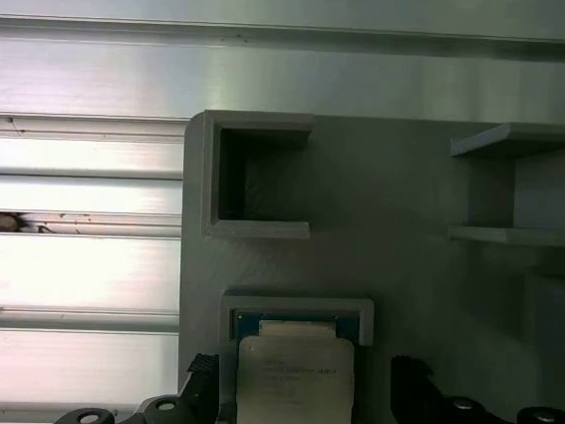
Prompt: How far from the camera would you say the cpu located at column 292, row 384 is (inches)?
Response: 5.7

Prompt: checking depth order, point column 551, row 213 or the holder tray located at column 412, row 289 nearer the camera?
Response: point column 551, row 213

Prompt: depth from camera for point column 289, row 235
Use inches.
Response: 4.8

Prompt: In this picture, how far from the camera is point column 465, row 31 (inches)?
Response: 6.5

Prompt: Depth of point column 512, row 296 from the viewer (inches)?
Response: 6.3

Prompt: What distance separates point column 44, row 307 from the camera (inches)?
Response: 6.4

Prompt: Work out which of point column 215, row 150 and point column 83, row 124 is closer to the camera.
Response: point column 215, row 150

